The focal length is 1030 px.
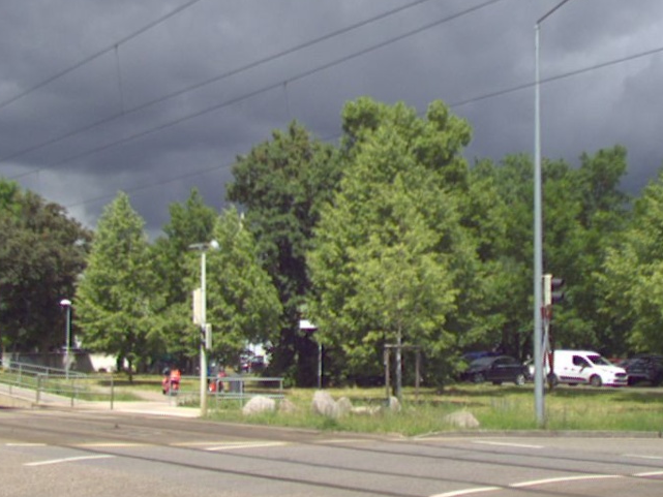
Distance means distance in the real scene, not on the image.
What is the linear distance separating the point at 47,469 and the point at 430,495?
5.42m

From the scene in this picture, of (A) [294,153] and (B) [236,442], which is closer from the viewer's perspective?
(B) [236,442]

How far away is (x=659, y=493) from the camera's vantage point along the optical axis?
1098 cm

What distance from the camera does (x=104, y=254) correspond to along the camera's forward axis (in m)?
48.7

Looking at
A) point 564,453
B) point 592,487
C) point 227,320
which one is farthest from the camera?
point 227,320

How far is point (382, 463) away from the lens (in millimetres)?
14522

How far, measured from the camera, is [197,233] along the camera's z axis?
186 ft

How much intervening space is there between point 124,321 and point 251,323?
9.20 metres

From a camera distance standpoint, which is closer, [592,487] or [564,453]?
[592,487]

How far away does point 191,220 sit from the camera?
57.7 metres

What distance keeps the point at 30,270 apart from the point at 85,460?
4016 cm

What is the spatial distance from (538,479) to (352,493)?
2647 mm

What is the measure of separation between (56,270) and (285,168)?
14069 millimetres

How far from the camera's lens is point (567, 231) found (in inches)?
1660

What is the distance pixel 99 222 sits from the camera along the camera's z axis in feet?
160

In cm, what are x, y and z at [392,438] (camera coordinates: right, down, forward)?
(115, 351, 1948)

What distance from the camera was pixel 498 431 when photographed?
20.2 m

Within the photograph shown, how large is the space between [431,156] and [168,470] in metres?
35.3

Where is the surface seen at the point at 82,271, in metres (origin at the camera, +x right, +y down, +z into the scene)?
(-13.07, 1.13, 53.59)

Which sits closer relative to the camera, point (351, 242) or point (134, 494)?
point (134, 494)

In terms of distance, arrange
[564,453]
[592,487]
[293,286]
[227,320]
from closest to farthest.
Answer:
[592,487], [564,453], [227,320], [293,286]

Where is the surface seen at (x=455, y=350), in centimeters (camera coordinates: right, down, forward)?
(419, 339, 3514)

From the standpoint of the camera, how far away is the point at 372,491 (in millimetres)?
11117
